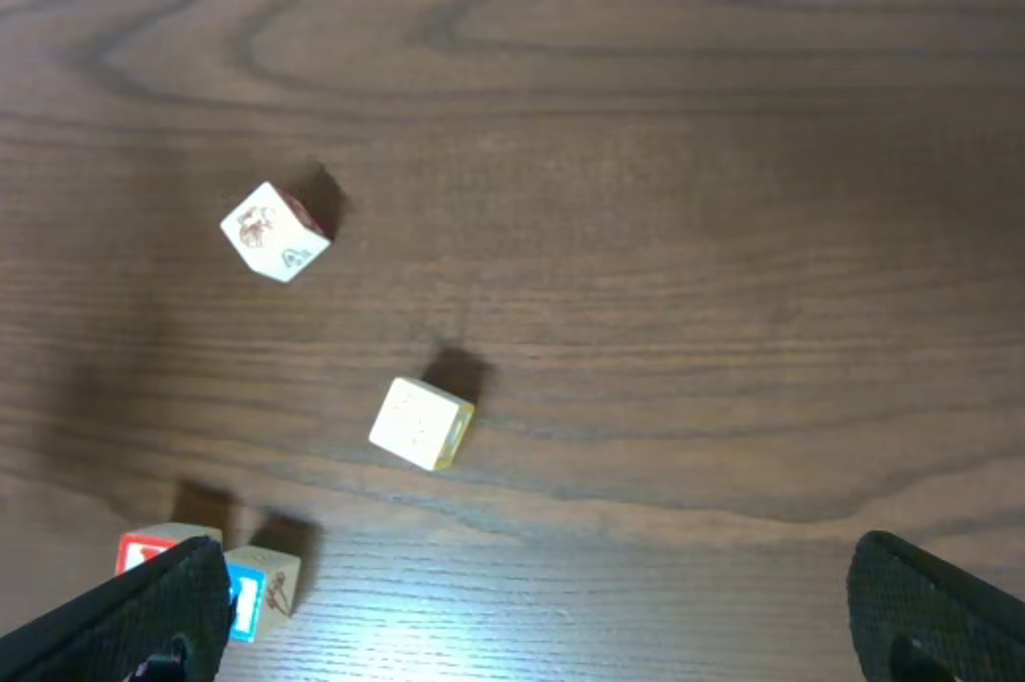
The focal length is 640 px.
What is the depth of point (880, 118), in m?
0.27
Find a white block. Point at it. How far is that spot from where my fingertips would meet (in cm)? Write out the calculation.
Where the fingertips would meet: pixel (527, 585), depth ≈ 9.5 cm
White block: pixel (274, 234), depth ≈ 28.3 cm
Ahead = object depth - fingertip depth = 28.3 - 9.5 = 18.8 cm
Right of the fingertips ≈ -11.3 cm
Down from the fingertips ≈ -8.6 cm
Straight-line distance = √(ahead² + right² + down²) = √(18.8² + (-11.3)² + (-8.6)²) = 23.6 cm
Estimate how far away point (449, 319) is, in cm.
29.6
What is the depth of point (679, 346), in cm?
27.8
